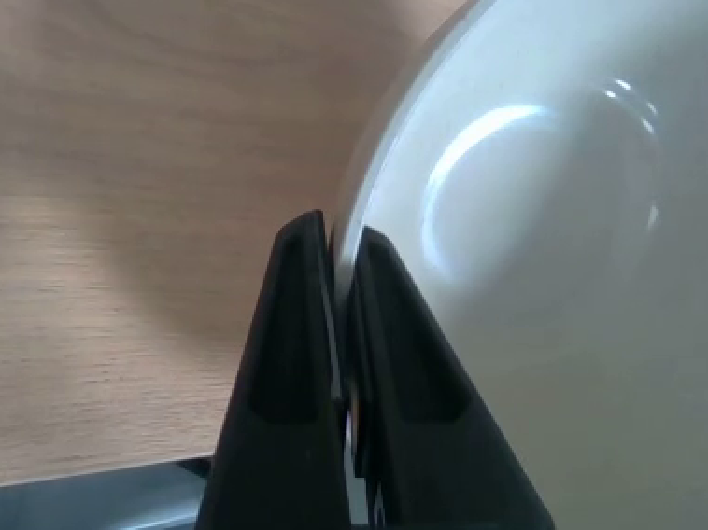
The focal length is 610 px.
(1) State how much farther from the camera the surface at 699,137 is than the surface at 464,101. (in centimetres)
Solution: 2.3 centimetres more distance.
(2) Depth reading at the surface at 626,191 (centimetres)?
Solution: Its depth is about 17.0 centimetres.
(3) Is the surface at 679,256 less than 30 centimetres out from the lens? Yes or no?
Solution: yes
(4) what is distance of the surface at 467,219 to the camera
(in centimetres)
Solution: Maybe 15.9 centimetres.
(5) From the camera, how far is the surface at 619,88 (centimetres)?
Solution: Depth: 15.8 centimetres.
(6) what depth is the surface at 598,137 at
(in centimetres)
Solution: The depth is 16.4 centimetres.
